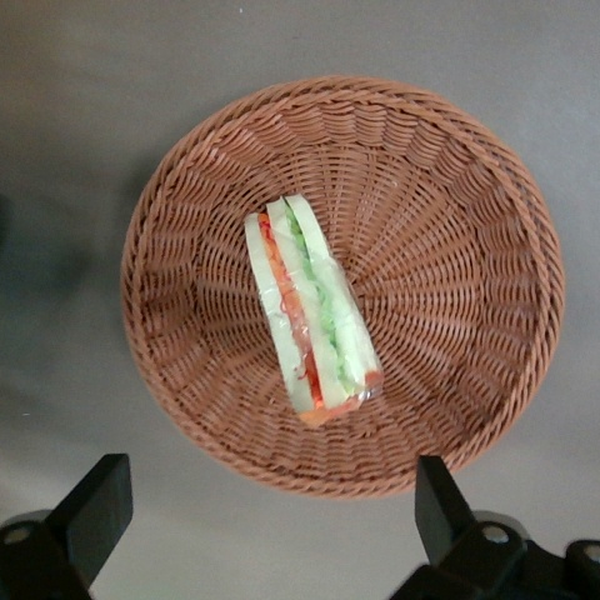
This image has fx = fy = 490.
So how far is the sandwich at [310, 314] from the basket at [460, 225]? ~5.2 inches
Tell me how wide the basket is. ~11.4 inches
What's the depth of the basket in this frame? ~13.3 inches
